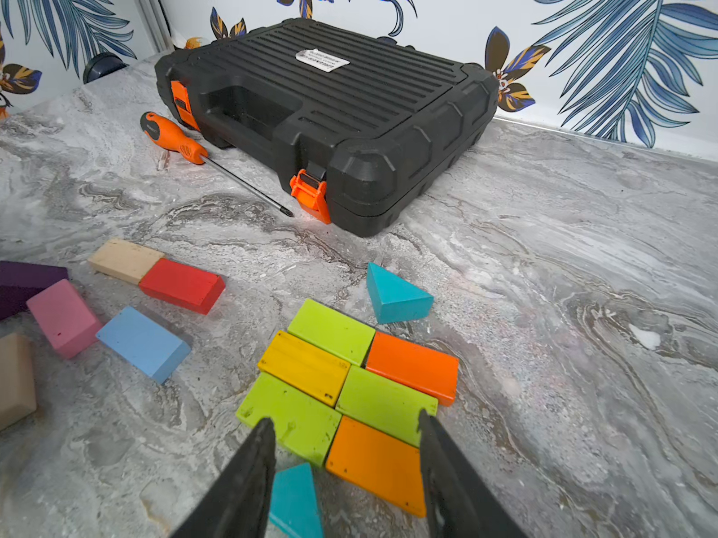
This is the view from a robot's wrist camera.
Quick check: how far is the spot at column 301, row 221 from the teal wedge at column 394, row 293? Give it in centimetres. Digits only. 13.8
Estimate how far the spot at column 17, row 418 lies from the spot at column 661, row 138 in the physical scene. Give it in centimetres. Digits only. 76.2
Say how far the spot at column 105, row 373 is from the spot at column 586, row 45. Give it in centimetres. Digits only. 65.2
